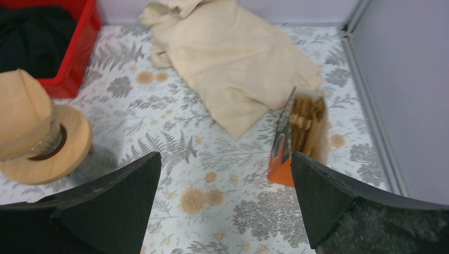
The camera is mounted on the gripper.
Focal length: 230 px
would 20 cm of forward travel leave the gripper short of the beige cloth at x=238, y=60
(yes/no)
Yes

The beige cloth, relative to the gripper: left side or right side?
Right, I think.

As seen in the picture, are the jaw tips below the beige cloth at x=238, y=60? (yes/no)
Yes.

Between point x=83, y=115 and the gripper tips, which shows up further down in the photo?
In the photo, the gripper tips appear further down.

